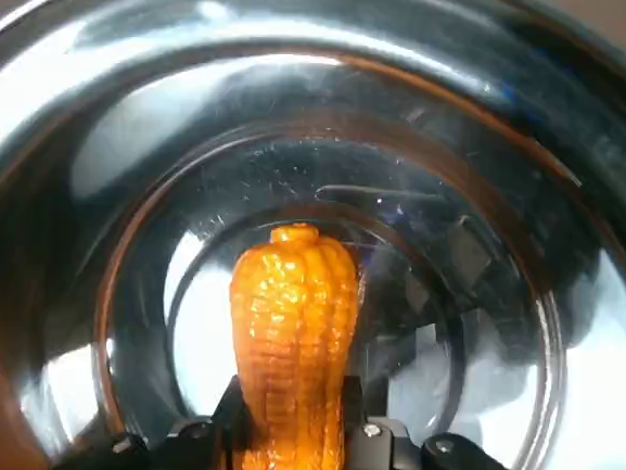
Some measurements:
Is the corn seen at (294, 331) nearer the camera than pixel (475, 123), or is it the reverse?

corn seen at (294, 331)

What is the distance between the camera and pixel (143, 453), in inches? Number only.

4.0

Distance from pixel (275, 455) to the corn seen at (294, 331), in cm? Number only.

4.3

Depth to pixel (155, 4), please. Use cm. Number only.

10.4

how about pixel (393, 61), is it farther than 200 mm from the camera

no

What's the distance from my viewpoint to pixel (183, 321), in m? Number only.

0.195

